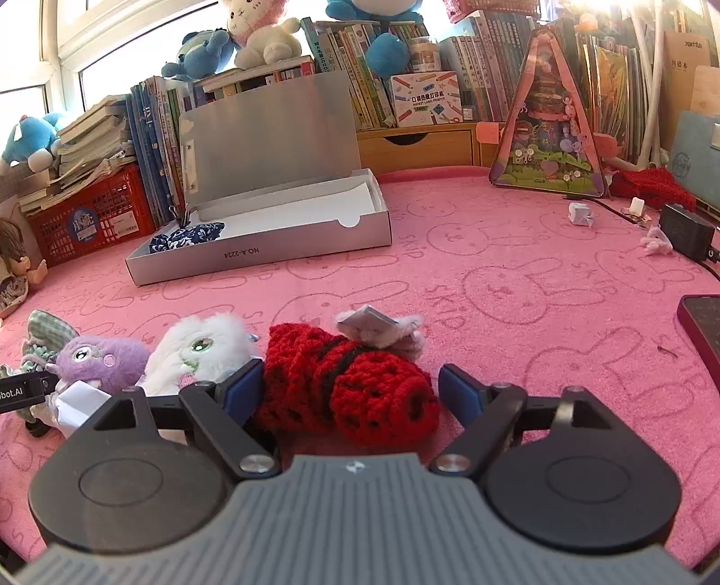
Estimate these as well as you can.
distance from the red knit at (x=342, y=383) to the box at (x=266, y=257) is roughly 23.0 cm
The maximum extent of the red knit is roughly 6.6 cm.
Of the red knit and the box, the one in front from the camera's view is the red knit.
